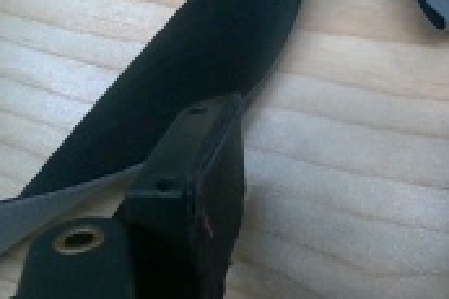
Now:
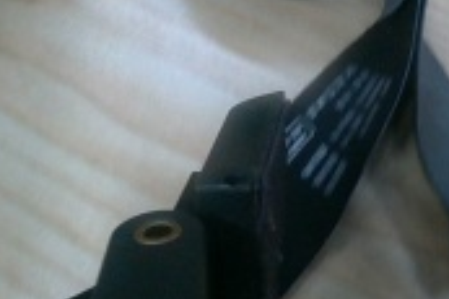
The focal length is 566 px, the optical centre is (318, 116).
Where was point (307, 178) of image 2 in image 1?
out of view
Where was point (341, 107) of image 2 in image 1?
out of view
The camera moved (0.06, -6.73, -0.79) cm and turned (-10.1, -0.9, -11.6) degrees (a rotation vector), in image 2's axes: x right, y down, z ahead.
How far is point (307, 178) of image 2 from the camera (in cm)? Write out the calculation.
In image 1: out of view, so can't triangulate
Depth ~ 12.9 cm
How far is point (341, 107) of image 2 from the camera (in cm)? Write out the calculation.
In image 1: out of view, so can't triangulate
Depth ~ 13.8 cm
